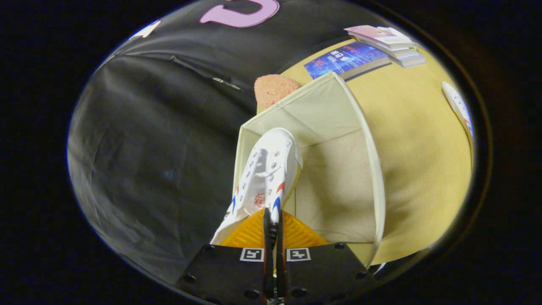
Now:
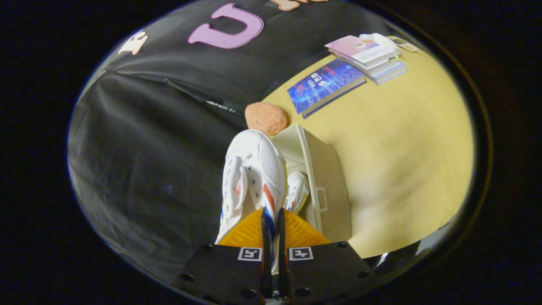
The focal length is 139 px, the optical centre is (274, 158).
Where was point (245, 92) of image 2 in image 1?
[256, 68]
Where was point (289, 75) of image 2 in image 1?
[306, 54]
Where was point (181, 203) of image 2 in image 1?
[171, 186]
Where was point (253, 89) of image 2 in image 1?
[265, 66]
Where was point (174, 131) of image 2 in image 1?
[174, 106]
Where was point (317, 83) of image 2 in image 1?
[339, 58]
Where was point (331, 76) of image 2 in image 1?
[354, 54]
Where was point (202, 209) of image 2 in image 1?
[195, 194]
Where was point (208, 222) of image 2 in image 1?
[199, 210]
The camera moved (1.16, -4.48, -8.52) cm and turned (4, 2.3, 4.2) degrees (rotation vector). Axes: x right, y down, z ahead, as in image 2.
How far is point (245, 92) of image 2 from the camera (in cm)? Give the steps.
In image 1: (256, 68)
Lens distortion: too large to triangulate
Depth by eye ≈ 67.2 cm
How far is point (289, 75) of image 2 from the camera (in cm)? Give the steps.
In image 1: (306, 54)
Lens distortion: too large to triangulate
Depth by eye ≈ 60.7 cm
